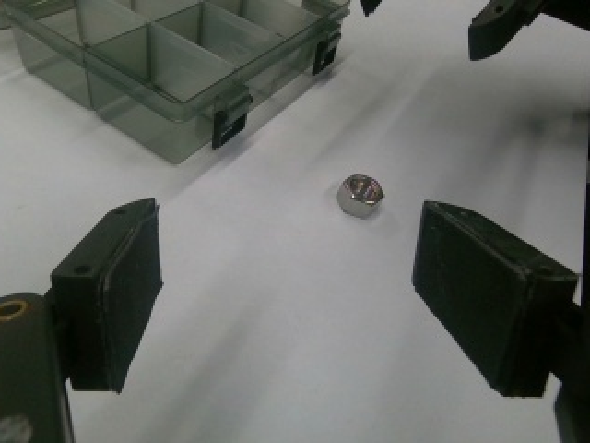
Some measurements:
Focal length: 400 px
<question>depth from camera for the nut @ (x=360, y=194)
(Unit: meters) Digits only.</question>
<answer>0.208</answer>
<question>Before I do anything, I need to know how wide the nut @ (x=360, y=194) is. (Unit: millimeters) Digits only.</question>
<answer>24</answer>
